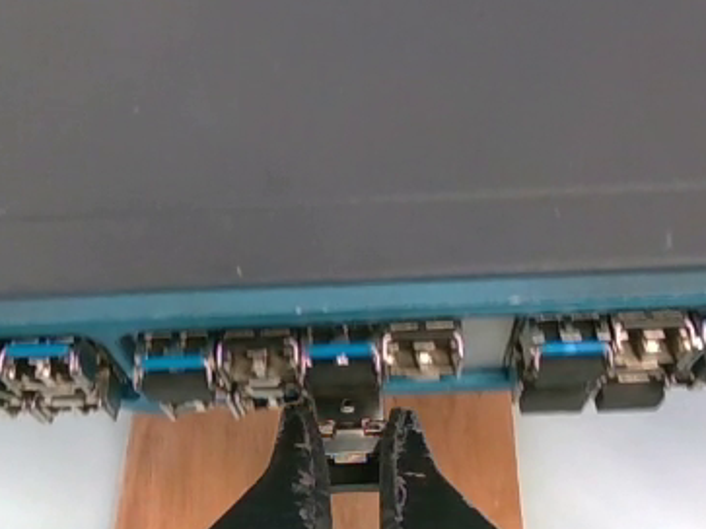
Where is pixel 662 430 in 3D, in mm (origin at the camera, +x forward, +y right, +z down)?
(423, 177, 95)

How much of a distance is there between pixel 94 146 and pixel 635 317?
10.2 cm

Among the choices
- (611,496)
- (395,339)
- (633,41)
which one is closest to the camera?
(395,339)

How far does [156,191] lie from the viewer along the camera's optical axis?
138 millimetres

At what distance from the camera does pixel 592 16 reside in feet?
0.512

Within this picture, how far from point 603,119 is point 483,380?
56 mm

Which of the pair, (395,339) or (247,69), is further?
(247,69)

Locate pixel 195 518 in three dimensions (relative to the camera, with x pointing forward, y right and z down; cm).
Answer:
(39.9, -8.5, 13.6)

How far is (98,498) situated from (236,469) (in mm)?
81

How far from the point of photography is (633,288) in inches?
4.87

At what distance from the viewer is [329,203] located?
0.442 feet

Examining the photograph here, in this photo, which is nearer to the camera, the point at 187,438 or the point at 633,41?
the point at 633,41

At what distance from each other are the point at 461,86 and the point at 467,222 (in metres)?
0.031

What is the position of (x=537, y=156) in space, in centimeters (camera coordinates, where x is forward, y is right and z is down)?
(13.8, 3.3, -1.9)

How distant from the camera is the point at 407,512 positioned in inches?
3.51

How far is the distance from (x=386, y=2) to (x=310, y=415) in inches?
3.36

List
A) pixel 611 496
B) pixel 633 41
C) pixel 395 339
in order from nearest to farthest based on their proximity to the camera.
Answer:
pixel 395 339, pixel 633 41, pixel 611 496

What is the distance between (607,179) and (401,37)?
0.166 ft

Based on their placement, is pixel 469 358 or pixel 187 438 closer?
pixel 469 358

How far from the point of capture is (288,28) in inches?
6.21

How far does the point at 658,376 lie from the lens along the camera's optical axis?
0.138 metres

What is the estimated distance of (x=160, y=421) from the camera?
43.1 cm

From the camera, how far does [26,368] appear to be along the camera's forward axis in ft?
0.445
